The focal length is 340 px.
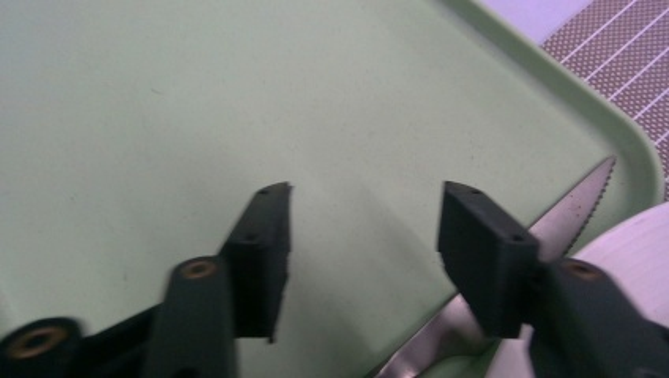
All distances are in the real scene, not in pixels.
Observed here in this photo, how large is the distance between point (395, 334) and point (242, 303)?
0.09m

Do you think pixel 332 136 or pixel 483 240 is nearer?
pixel 483 240

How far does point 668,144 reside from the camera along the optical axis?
0.14 metres

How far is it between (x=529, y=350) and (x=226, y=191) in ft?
0.44

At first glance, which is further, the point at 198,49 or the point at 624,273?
the point at 198,49

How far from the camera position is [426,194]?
14.9 cm

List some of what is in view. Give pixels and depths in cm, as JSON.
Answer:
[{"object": "serrated blade", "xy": [568, 211], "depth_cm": 13.8}]

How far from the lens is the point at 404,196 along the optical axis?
0.494 feet

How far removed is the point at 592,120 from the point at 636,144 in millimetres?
18

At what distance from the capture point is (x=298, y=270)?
149 millimetres

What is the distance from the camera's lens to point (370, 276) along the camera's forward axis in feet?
0.48

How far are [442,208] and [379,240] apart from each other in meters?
0.06

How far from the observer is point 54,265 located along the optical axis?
16.4cm

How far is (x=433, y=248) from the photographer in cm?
14.4

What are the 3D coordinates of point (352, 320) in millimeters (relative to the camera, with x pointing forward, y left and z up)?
(142, -8, -55)

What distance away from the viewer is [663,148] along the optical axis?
14.2 centimetres

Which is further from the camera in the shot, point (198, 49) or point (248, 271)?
point (198, 49)

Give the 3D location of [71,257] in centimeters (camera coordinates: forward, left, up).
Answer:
(16.4, 12.6, -3.3)
